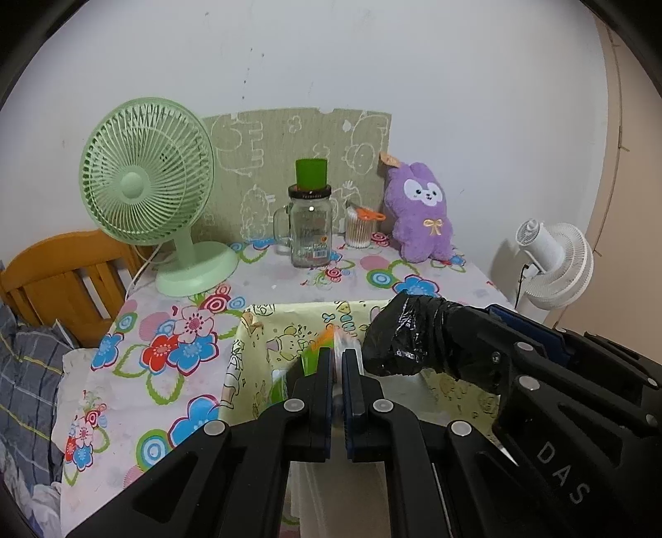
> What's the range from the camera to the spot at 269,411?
7.4 cm.
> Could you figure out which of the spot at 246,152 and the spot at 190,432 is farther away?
The spot at 246,152.
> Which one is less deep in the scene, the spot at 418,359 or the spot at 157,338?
The spot at 418,359.
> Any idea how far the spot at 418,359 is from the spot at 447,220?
42.9 cm.
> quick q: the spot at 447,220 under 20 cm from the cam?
No.
